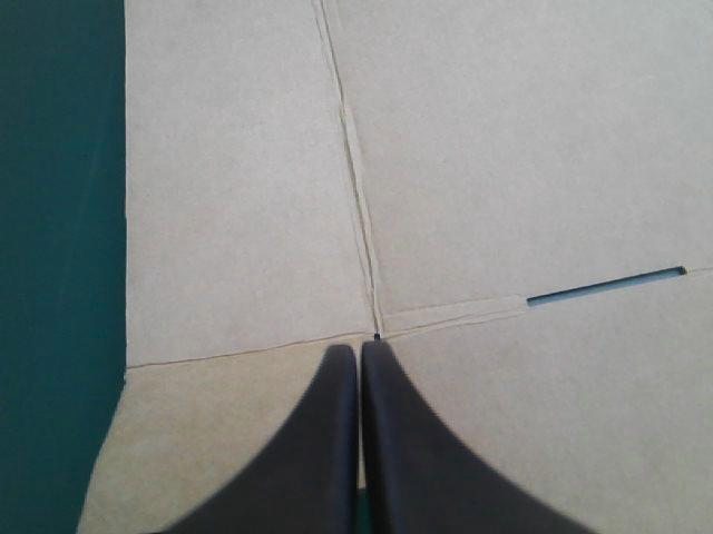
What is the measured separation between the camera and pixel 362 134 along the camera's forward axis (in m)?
0.240

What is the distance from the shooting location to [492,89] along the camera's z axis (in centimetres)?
23.7

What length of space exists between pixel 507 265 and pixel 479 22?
0.377 feet

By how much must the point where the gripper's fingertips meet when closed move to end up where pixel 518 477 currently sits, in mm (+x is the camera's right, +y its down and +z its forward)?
(53, 47, 63)

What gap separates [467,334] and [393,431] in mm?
127

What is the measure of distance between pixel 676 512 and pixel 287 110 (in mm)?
209

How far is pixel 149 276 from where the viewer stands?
0.764 ft

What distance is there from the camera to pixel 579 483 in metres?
0.180

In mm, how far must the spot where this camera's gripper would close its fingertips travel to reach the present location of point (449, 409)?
86

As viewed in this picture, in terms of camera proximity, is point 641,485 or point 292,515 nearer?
point 292,515

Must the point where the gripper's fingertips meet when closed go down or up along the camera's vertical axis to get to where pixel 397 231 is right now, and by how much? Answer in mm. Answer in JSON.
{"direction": "up", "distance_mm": 35}

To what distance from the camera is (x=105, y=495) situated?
0.197 meters

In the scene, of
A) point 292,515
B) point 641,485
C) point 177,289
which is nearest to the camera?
point 292,515

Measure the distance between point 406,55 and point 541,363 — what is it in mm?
145

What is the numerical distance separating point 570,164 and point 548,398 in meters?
0.091

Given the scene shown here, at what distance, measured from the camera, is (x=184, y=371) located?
211 millimetres

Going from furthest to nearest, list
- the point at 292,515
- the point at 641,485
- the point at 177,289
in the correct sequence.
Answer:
the point at 177,289
the point at 641,485
the point at 292,515

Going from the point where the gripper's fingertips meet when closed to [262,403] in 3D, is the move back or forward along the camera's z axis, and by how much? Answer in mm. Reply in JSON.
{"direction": "forward", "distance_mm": 82}

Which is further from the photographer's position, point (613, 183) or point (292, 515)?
point (613, 183)

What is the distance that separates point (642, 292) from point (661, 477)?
2.41 inches

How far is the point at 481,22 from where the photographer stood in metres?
0.249

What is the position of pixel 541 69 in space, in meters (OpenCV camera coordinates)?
(0.081, -0.073, 0.236)

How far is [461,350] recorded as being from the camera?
0.659 feet

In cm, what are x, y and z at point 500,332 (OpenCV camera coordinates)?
(5.4, 3.4, 20.1)

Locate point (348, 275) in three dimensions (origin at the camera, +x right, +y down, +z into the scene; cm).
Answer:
(-0.2, 1.4, 21.8)

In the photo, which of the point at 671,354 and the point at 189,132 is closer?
the point at 671,354

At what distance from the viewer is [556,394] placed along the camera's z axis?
19.0 cm
